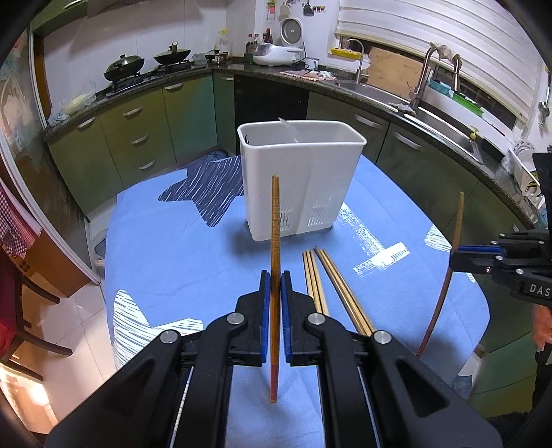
need distance pixel (184,325) to pixel (269,206)
(in metres)
0.183 m
Work out how far pixel (413,283) is from the camera's viewpoint. (in metres)
0.274 m
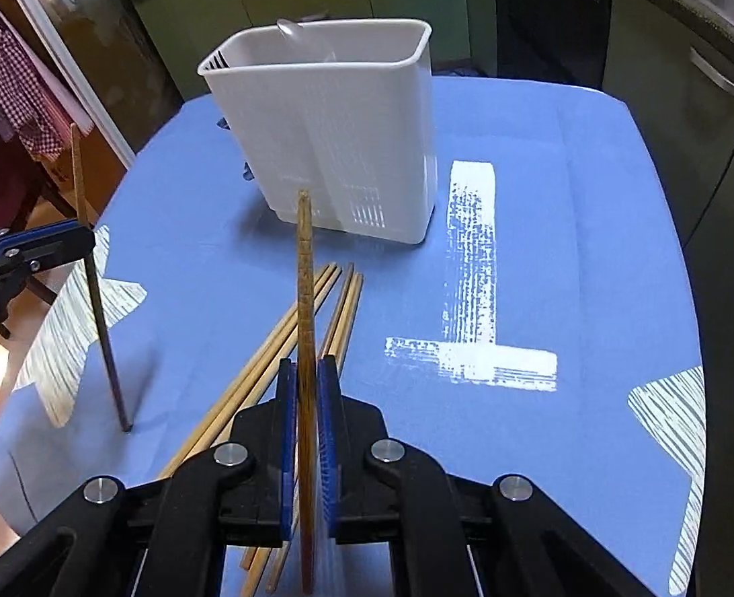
need distance pixel (613,54) to pixel (198,126)
(in metres)
0.858 m
Work out how far pixel (140,138) is from the camera's viewpoint. (in metres)
1.178 m
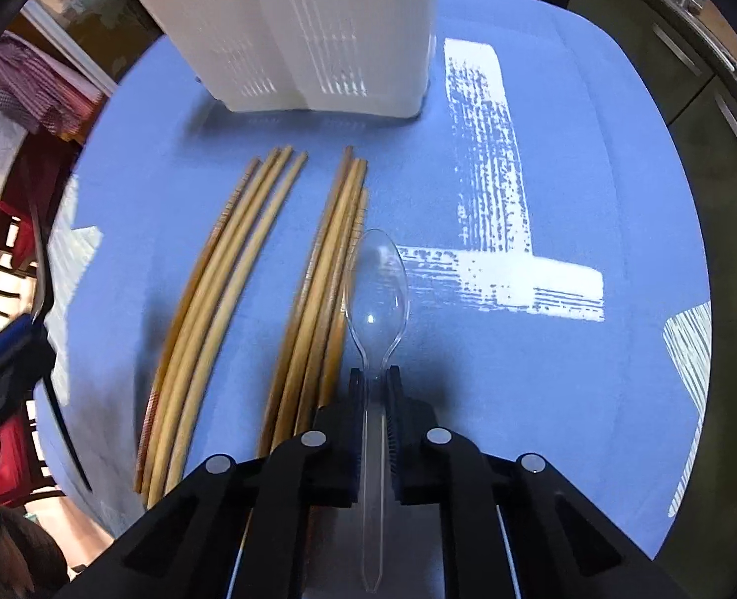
need distance pixel (391,499) to pixel (496,411)
(in metres)
0.066 m
Work out how far pixel (391,499) is from the camera's viewpoint. (in metres)
0.125 m
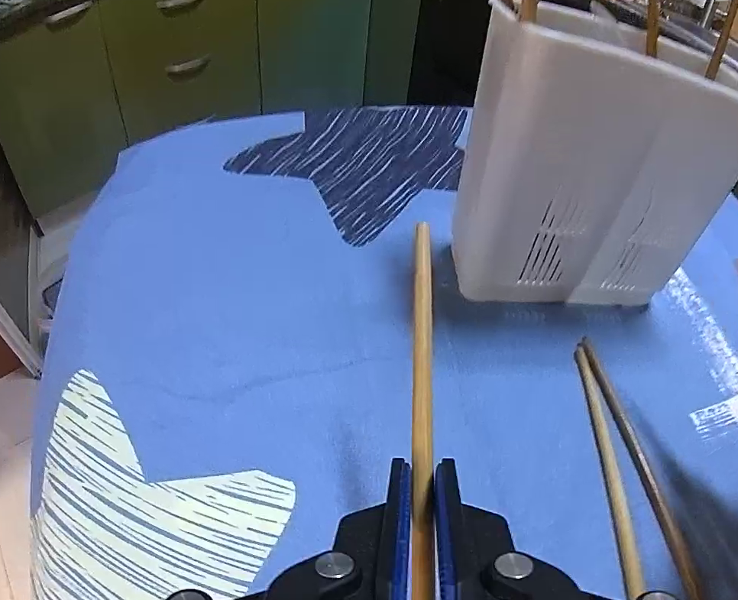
need distance pixel (70,188) to pixel (390,96)
(in metres)
1.138 m
Work out how far pixel (316,261) is from the camera's viewpoint. (in metres)
0.283 m
